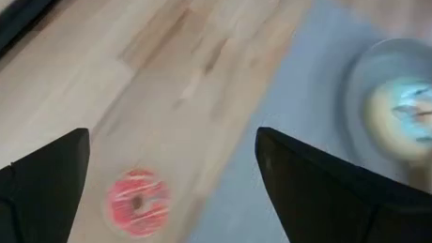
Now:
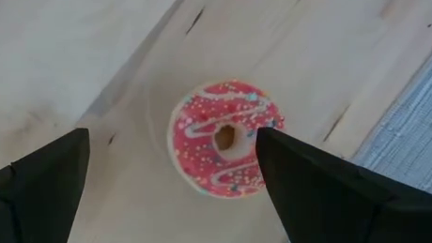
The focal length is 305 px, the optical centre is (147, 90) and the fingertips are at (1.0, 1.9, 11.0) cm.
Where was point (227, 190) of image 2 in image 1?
[138, 231]
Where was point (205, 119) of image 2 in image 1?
[125, 190]
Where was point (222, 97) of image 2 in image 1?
[132, 178]
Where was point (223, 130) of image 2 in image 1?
[135, 197]
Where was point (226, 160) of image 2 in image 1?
[137, 214]
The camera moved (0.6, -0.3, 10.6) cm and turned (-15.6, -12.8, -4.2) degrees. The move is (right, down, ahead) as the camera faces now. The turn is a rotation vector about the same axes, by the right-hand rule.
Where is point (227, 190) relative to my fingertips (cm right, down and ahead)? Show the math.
Same point in image 1: (138, 231)
Lens distortion: small
With the camera's turn undone = (138, 231) rotated by (15.6, 12.8, 4.2) degrees = (198, 142)
Disparity in y = 142 − 190 = -48 px
Pixels from centre = 142 − 90 = 52 px
Depth = (focal length × move down − pixels from centre × move ahead) / disparity = (305 × (-0.3) − 52 × 10.6) / (-48) = (-91.5 − 551.2) / (-48) = -642.7 / (-48) = 13.4 cm
Right of the camera = (x − centre x) × depth / focal length = (227 − 147) × 13.4 / 305 = 3.5 cm
Down from the camera = (y − centre y) × depth / focal length = (190 − 90) × 13.4 / 305 = 4.4 cm
Offset = (right, down, depth) − fingertips = (3.5, 4.4, 13.4) − (1.0, 1.9, 11.0) = (2.5, 2.5, 2.4) cm
Between the fingers? no
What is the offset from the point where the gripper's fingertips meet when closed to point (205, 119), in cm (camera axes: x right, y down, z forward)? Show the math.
Same point in image 1: (125, 190)
Lens distortion: small, but the parallax is too slight for a reliable depth
Depth by eye ≈ 13.3 cm
Right of the camera = (x − centre x) × depth / focal length = (205 − 147) × 13.3 / 305 = 2.5 cm
Down from the camera = (y − centre y) × depth / focal length = (119 − 90) × 13.3 / 305 = 1.3 cm
Offset = (right, down, depth) − fingertips = (2.5, 1.3, 13.3) − (1.0, 1.9, 11.0) = (1.5, -0.6, 2.3) cm
Between the fingers? no
